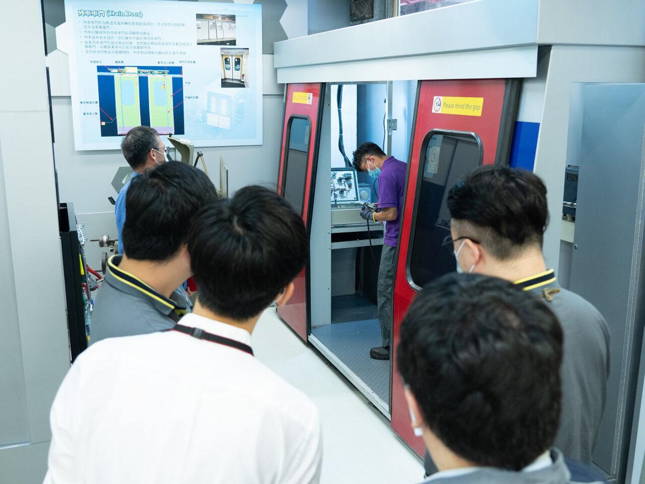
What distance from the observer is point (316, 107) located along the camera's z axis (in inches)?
180

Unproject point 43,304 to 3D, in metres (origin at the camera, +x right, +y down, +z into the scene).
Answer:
(-1.14, 0.25, 2.43)

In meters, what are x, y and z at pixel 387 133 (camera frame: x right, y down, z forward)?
(0.54, -0.91, 4.97)

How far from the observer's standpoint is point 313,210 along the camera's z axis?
4805 mm

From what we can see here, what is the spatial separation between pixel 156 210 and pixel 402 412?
2.20m

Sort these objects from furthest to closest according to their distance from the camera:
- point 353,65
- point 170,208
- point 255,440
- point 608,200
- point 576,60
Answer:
point 353,65
point 608,200
point 576,60
point 170,208
point 255,440

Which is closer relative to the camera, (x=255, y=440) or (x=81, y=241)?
(x=255, y=440)

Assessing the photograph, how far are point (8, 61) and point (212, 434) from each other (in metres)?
1.84

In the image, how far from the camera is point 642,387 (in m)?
2.57

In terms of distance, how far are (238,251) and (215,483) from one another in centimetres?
44

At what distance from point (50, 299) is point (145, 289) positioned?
101 cm

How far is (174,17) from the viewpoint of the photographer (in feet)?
16.7

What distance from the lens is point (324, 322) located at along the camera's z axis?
203 inches

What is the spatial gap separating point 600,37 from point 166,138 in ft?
12.5

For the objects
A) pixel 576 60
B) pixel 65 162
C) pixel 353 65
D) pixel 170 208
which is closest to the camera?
pixel 170 208

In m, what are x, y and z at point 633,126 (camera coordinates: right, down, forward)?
(1.33, -0.49, 2.54)

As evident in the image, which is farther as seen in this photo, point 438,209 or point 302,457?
point 438,209

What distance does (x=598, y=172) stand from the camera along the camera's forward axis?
2734 mm

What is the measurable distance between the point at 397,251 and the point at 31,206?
72.8 inches

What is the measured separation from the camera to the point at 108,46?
492 cm

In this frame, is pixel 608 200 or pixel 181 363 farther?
pixel 608 200

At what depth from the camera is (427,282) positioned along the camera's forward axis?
3135 millimetres

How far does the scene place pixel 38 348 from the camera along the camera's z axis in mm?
2465
